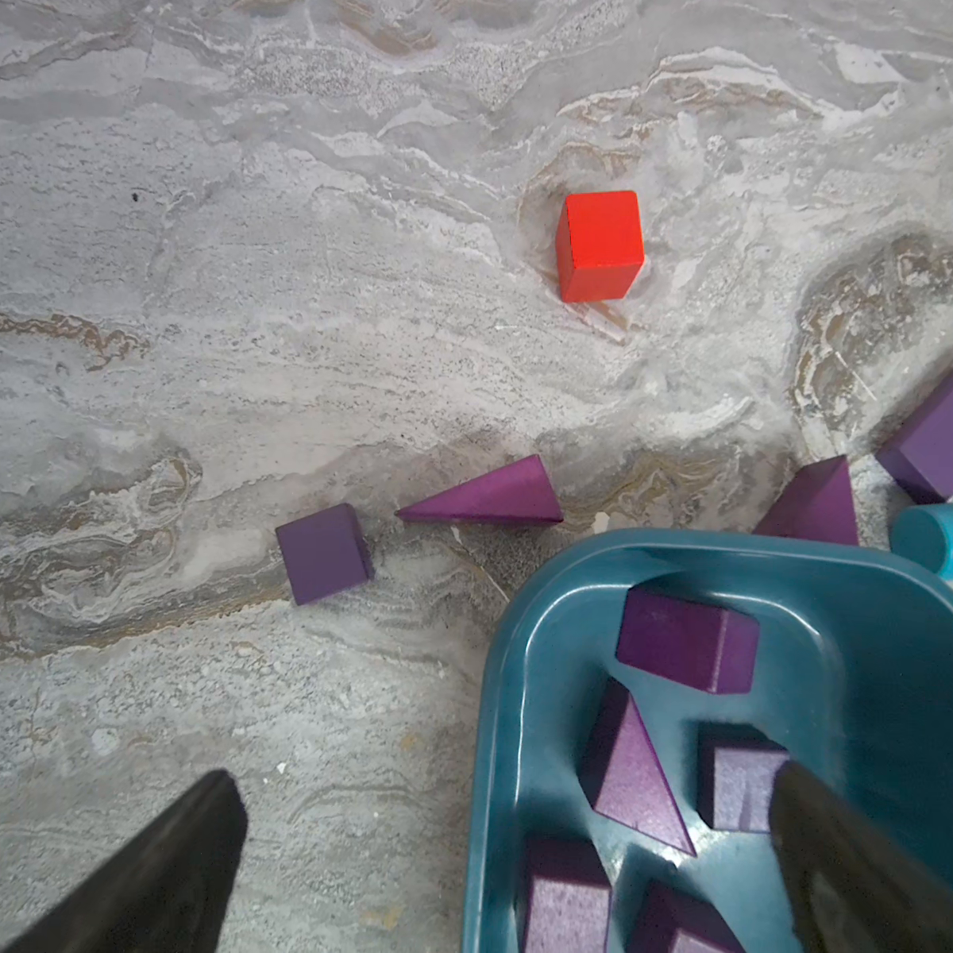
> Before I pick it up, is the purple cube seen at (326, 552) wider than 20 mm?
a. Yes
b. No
a.
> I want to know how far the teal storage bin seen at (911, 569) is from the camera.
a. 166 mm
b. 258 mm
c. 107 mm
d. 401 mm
a.
